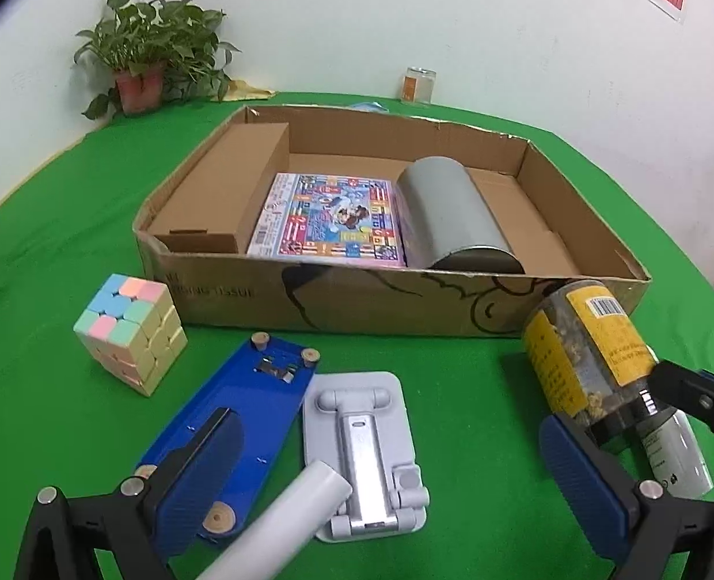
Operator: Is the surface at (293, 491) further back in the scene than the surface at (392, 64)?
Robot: no
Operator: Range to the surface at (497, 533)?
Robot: 6.6in from the camera.
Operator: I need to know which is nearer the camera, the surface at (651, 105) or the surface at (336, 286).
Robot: The surface at (336, 286) sits closer.
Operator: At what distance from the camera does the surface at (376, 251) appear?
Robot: Approximately 11.4in.
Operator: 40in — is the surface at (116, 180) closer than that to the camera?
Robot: yes
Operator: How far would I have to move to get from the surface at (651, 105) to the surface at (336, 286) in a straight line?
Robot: I'd say 55.5in.
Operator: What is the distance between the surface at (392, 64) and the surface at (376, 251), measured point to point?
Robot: Just about 33.5in.
